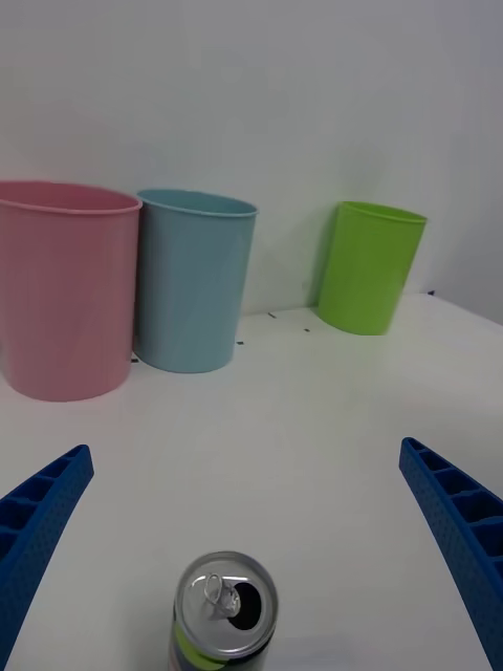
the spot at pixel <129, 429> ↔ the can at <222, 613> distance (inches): 11.3
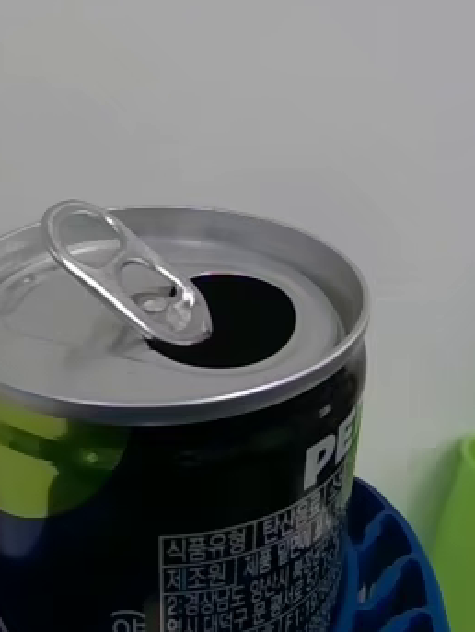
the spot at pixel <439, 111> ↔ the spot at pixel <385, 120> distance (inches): 1.8
